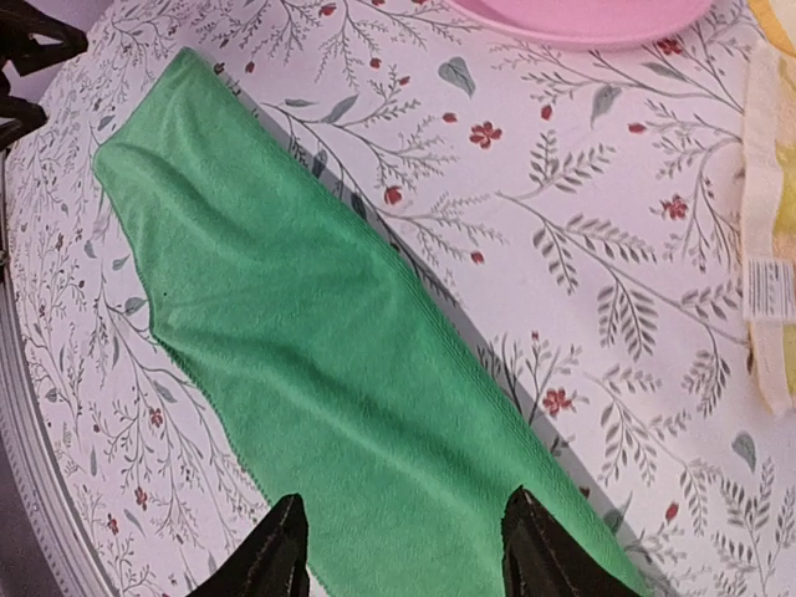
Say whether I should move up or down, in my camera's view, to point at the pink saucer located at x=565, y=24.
up
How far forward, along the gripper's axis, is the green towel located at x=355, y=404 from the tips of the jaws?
10.4 cm
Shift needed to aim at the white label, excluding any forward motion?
17.7 cm right, 2.4 cm up
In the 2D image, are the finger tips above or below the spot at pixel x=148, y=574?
above
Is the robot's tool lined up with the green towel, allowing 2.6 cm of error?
no
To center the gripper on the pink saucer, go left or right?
right
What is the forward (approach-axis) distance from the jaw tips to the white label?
7.4 cm
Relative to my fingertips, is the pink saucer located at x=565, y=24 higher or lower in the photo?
higher
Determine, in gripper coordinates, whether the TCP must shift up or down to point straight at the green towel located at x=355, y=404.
down
